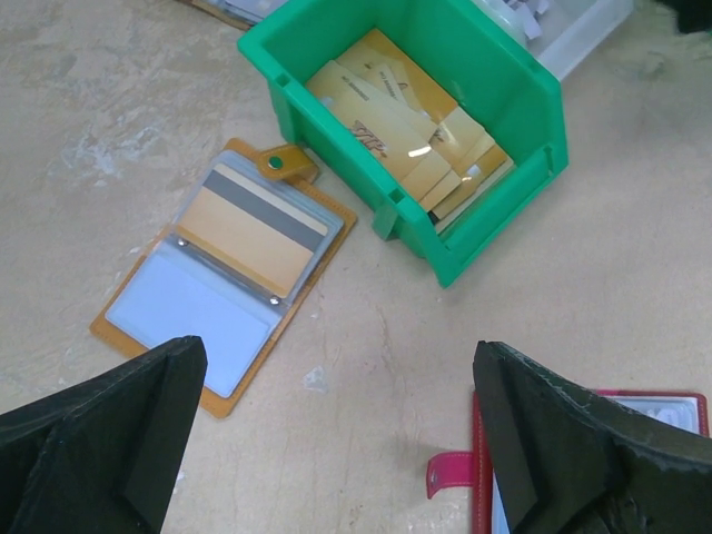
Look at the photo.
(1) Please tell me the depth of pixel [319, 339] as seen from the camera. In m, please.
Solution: 0.314m
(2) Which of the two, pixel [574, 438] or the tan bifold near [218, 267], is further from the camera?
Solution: the tan bifold near [218, 267]
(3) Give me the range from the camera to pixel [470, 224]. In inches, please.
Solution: 11.3in
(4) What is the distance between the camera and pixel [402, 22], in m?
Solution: 0.327m
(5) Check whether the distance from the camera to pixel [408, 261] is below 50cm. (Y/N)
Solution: Y
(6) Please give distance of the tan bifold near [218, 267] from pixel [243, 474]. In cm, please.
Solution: 13.1cm
